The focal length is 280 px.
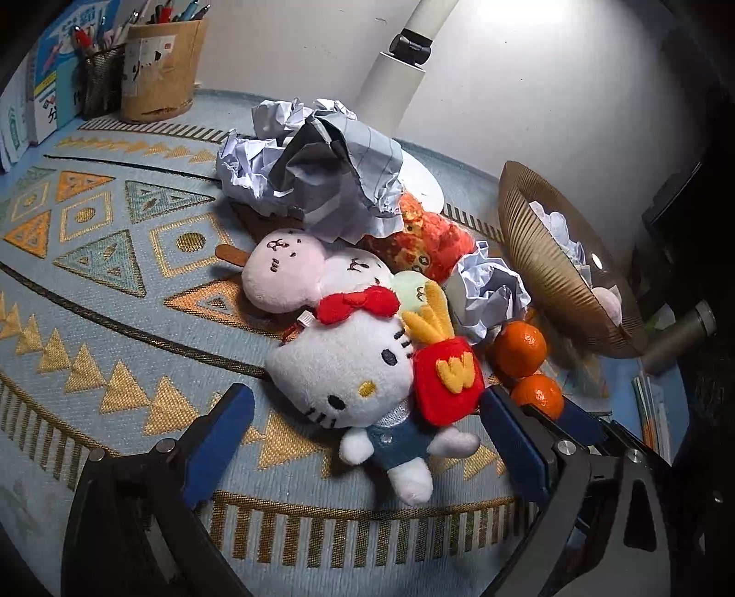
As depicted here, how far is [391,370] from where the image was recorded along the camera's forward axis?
0.335 feet

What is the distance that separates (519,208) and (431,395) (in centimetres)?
18.2

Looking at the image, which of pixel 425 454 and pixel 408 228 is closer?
pixel 425 454

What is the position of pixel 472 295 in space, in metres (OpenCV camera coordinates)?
(0.058, -0.006, 0.144)

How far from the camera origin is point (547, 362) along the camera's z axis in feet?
0.691

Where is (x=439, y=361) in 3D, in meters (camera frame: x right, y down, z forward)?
(0.029, 0.021, 0.104)

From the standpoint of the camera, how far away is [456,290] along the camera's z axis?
145 mm

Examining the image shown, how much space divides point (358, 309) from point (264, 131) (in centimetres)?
19.9

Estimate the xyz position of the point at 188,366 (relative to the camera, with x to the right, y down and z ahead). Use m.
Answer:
(-0.081, 0.028, 0.110)

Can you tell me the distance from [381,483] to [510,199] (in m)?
0.235

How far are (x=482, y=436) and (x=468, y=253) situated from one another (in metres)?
0.113

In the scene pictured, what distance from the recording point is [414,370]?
106mm

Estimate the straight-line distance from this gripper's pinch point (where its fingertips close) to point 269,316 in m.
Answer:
0.058

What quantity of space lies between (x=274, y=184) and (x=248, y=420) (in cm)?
11.4

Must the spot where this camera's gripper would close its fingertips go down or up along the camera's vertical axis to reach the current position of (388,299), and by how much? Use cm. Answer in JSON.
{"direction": "up", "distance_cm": 3.8}

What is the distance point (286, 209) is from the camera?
0.158 meters

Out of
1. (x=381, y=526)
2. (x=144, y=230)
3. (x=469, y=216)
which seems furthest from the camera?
(x=469, y=216)

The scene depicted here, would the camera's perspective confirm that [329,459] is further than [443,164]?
No

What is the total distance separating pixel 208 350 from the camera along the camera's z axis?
0.118m

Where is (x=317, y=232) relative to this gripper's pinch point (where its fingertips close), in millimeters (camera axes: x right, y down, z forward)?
(-25, -74, 15)

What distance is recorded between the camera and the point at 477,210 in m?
0.306

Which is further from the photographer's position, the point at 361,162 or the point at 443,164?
the point at 443,164

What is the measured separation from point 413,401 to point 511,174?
30.5 centimetres

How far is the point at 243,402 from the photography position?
9.7 cm

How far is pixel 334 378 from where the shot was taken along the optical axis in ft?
0.330

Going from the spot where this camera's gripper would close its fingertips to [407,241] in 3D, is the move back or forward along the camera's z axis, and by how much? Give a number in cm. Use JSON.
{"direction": "forward", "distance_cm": 3.5}

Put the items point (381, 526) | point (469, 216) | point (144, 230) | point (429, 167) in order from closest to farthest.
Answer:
1. point (381, 526)
2. point (144, 230)
3. point (469, 216)
4. point (429, 167)
